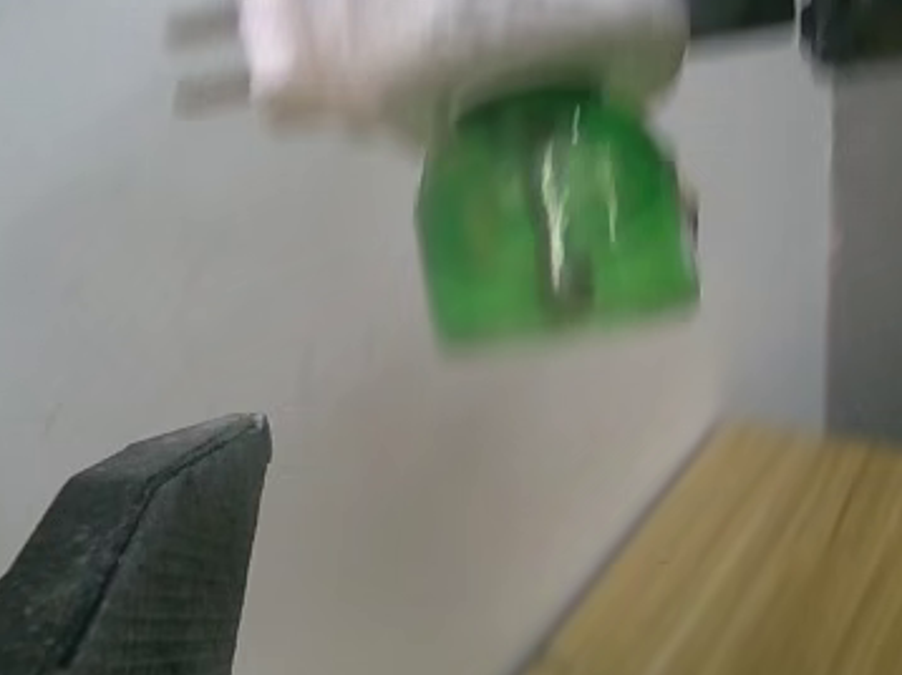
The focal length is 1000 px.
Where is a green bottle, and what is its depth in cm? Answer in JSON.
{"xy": [555, 217], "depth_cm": 12.3}
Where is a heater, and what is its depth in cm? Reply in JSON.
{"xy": [452, 11], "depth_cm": 11.5}
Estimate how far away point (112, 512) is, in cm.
7.3
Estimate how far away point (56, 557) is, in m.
0.07
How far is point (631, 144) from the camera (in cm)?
12.3
